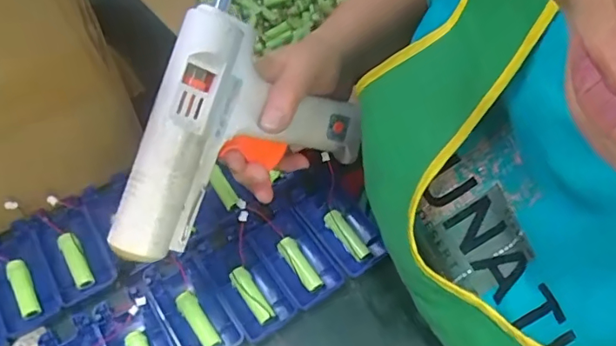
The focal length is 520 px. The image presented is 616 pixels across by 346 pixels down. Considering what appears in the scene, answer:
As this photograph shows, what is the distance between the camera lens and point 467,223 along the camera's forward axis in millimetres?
300

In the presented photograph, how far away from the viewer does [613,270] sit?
23.4 cm

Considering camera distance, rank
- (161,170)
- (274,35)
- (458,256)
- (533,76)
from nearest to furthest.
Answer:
(533,76) → (458,256) → (161,170) → (274,35)

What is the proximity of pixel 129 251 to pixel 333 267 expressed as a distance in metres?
0.17

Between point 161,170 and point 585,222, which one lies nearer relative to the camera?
point 585,222

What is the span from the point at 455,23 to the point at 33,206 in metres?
0.37

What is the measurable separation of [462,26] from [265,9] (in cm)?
57.6

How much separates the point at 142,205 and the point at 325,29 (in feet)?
0.61

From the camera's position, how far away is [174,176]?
33.6 centimetres

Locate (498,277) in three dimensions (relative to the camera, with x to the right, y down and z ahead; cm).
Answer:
(10.5, 5.8, 28.8)

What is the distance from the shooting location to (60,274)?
433mm

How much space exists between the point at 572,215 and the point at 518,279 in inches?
1.97

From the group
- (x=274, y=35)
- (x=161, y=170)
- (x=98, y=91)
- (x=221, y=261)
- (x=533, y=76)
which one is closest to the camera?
(x=533, y=76)

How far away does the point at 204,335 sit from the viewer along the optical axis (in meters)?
0.41

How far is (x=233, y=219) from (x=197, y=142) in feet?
0.42

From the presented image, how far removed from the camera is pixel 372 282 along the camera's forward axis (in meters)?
0.43

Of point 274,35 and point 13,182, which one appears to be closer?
point 13,182

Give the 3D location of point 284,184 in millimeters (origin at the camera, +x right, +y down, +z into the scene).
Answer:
(-21, 10, 457)

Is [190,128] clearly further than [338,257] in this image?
No

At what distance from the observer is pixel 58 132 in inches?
15.37

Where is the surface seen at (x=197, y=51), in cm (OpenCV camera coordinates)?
(-7.0, -7.7, 33.0)

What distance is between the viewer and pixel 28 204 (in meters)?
0.44

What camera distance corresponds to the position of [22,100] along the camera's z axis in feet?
1.14
